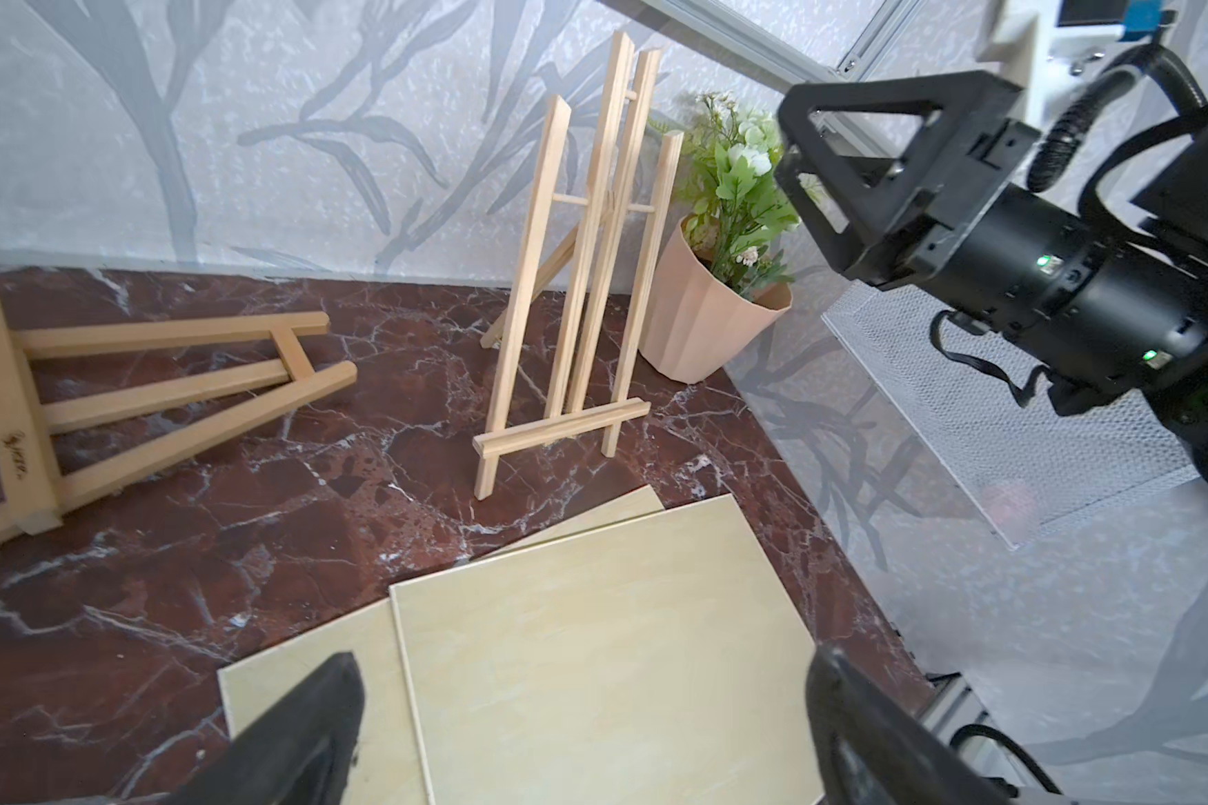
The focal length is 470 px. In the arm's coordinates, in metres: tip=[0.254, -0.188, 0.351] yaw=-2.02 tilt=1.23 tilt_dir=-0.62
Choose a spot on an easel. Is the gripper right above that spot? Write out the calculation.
Easel: at (568, 421)
Spot straight below the gripper: (376, 800)
Offset right in the image ~ 0.102 m
Offset up in the image ~ 0.295 m
Image right, in the arm's axes = (cos(yaw), sin(yaw)) = (cos(-2.02), sin(-2.02)) = (-0.434, -0.901)
Image up, in the arm's axes = (-sin(yaw), cos(yaw)) = (0.901, -0.434)
Move = offset right * image right + offset up * image up = 0.102 * (-0.434, -0.901) + 0.295 * (0.901, -0.434) = (0.222, -0.220) m
Goal = tip + move = (0.254, -0.188) + (0.222, -0.220) = (0.476, -0.408) m
Distance to move = sqrt(0.222**2 + (-0.220)**2) = 0.313 m
Lined up (within 0.02 m)? 0.313 >= 0.02, so no
